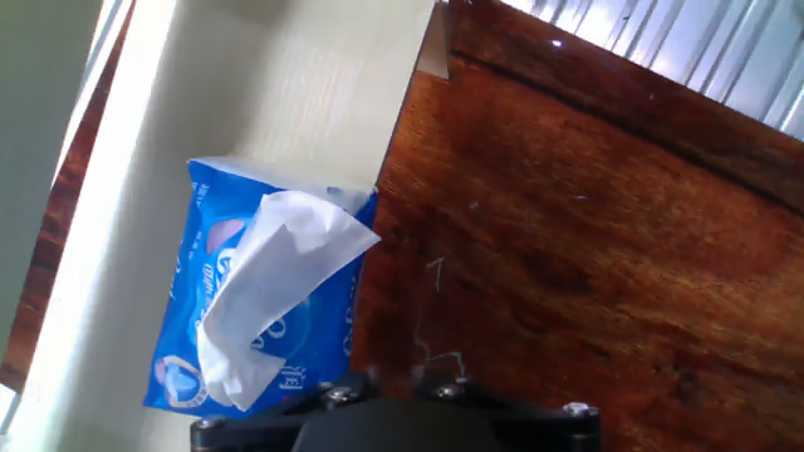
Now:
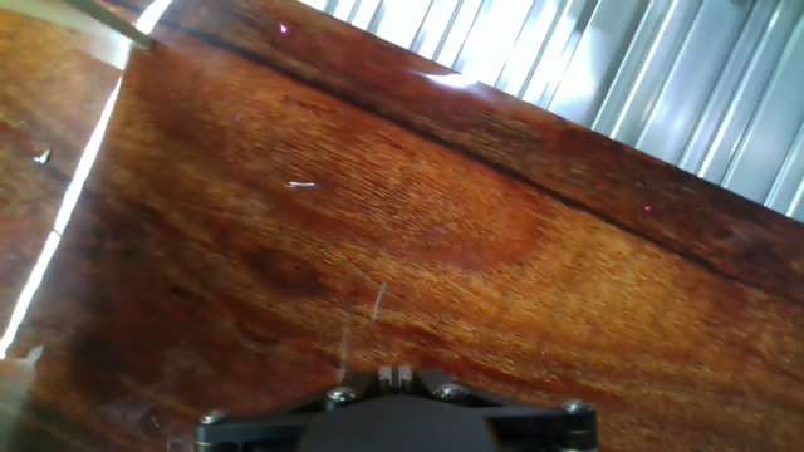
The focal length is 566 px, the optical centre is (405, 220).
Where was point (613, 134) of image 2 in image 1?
out of view
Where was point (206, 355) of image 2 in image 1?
[485, 339]
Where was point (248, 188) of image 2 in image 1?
[527, 200]
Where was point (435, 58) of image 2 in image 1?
[703, 91]
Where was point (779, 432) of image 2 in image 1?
out of view
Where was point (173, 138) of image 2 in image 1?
[465, 155]
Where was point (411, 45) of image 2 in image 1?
[680, 79]
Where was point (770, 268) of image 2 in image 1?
out of view
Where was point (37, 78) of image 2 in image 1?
hidden
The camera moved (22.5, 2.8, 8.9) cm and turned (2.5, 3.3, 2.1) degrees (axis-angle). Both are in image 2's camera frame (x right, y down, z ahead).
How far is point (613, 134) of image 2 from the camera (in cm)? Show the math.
Match in image 1: out of view, so can't triangulate
Depth ≈ 48.0 cm
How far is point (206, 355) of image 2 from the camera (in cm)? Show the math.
Match in image 1: (485, 339)
Lens distortion: small
Corrected for the turn = (485, 339) rotated by (-2.5, -3.3, -2.1) degrees = (457, 362)
Shift in x = 457 − 206 = 251 px
Pixels from centre = 457 − 405 = 52 px
Depth = (focal length × move right − pixels from centre × move ahead) ÷ shift = (566 × 22.5 − 52 × 8.9) ÷ 251 = (12735 − 462.8) ÷ 251 = 12272.2 ÷ 251 = 48.9 cm
